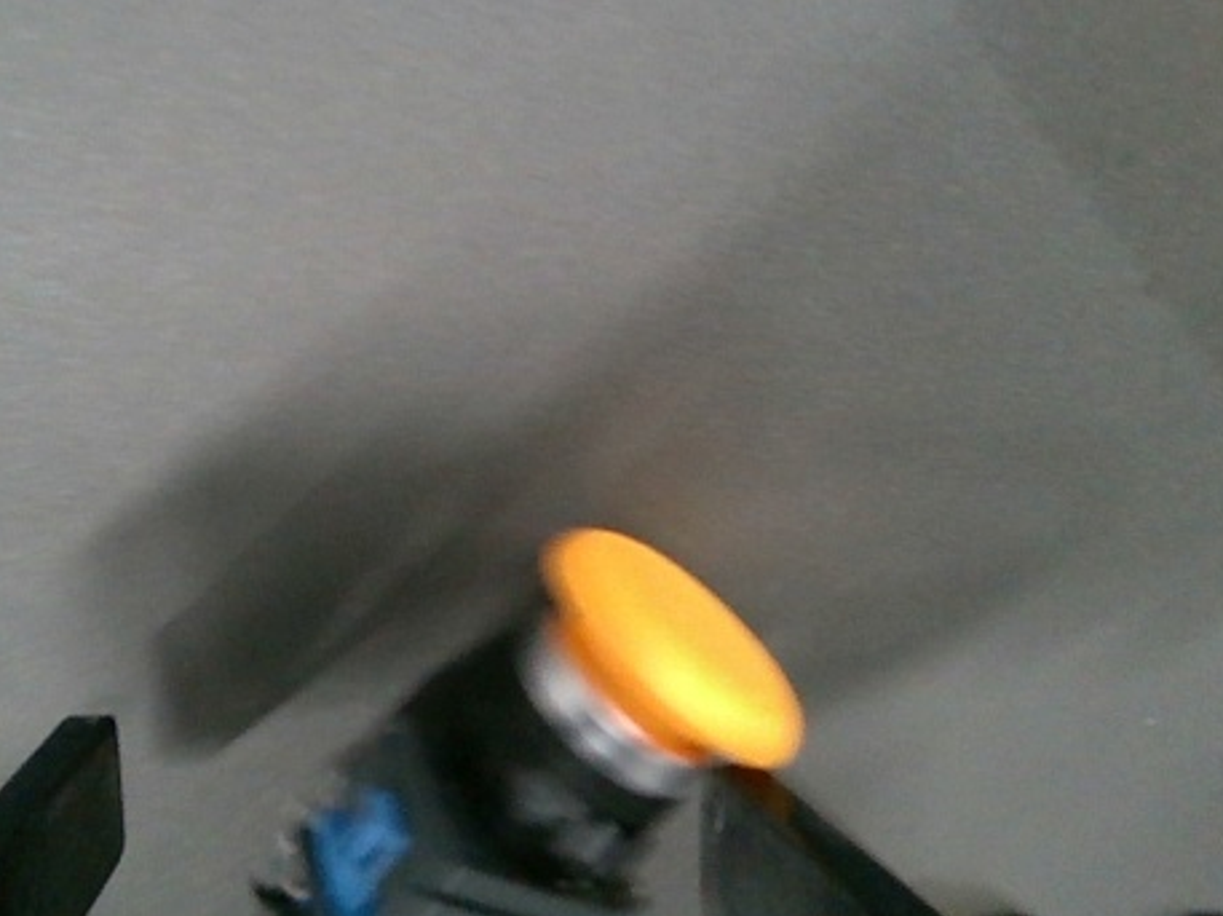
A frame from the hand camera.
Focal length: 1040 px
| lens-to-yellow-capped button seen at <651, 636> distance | 4.8 in |
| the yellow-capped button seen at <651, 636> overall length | 1.5 in |
